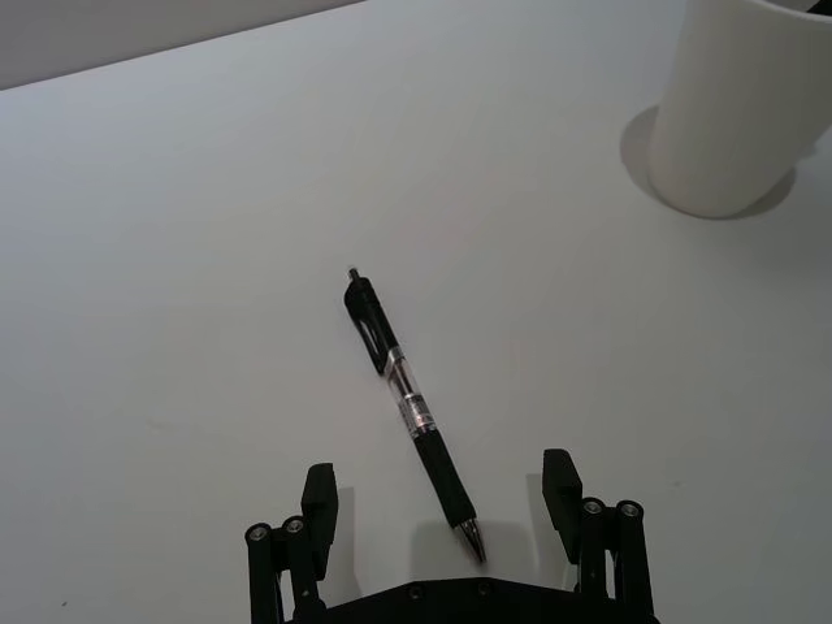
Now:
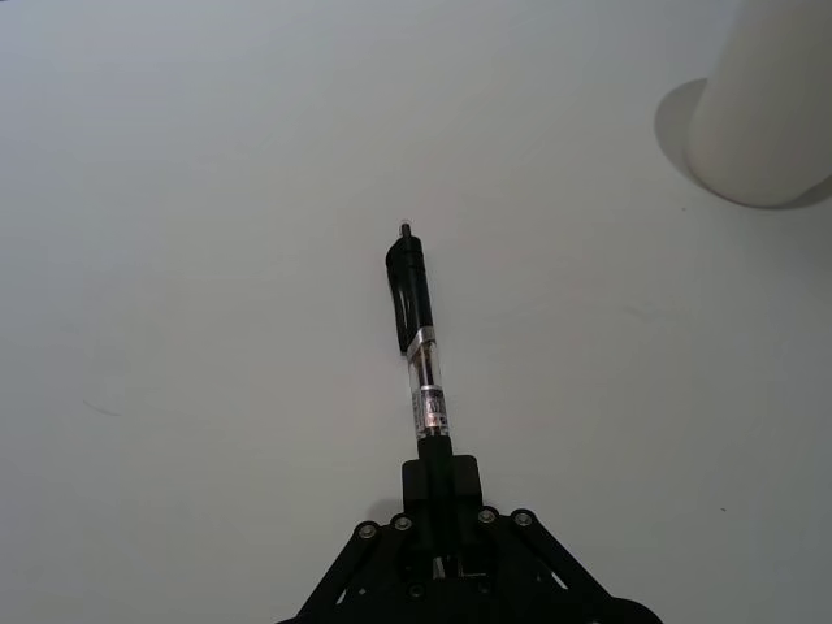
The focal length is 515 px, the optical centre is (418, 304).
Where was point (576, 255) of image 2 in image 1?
[552, 271]
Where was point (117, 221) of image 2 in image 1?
[168, 268]
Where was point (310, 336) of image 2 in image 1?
[330, 354]
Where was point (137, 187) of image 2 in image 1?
[181, 238]
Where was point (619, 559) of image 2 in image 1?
hidden
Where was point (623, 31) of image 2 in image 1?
[592, 67]
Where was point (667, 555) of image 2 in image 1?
hidden
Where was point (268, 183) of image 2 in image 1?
[289, 227]
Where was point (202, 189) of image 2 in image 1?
[234, 235]
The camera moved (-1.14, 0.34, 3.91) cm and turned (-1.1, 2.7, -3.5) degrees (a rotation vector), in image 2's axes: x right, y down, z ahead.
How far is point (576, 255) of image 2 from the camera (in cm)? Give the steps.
In image 1: (552, 271)
Lens distortion: small
With the camera's turn undone = (552, 271) rotated by (1.1, -2.7, 3.5) degrees = (529, 269)
Parallax in x = 529 - 576 = -47 px
Pixels from centre = 529 - 418 = 111 px
Depth = (focal length × move right - pixels from centre × move ahead) / parallax = (515 × (-1.14) - 111 × 3.91) / (-47) = (-587.1 - 434.01) / (-47) = -1021.11 / (-47) = 21.7 cm
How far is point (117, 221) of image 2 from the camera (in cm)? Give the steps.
In image 1: (168, 268)
Lens distortion: small
With the camera's turn undone = (168, 268) rotated by (1.1, -2.7, 3.5) degrees = (140, 241)
Parallax in x = 140 - 117 = 23 px
Pixels from centre = 140 - 418 = -278 px
Depth = (focal length × move right - pixels from centre × move ahead) / parallax = (515 × (-1.14) - (-278) × 3.91) / 23 = (-587.1 - (-1086.98)) / 23 = 499.88 / 23 = 21.7 cm
